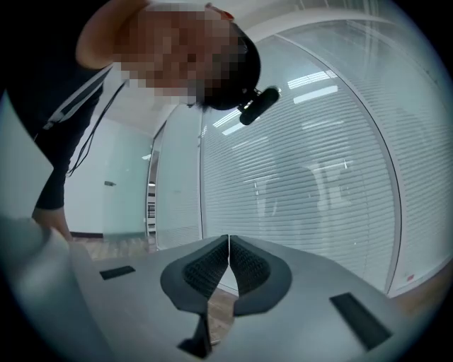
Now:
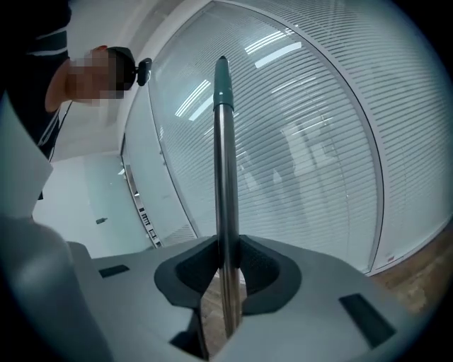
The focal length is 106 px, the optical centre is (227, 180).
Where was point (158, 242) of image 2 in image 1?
[153, 232]
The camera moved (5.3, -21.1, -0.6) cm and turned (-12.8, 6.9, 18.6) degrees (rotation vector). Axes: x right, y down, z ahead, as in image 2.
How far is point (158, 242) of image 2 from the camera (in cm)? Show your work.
Same point in image 1: (153, 232)
Lens distortion: too large to triangulate
Estimated depth ≈ 192.0 cm
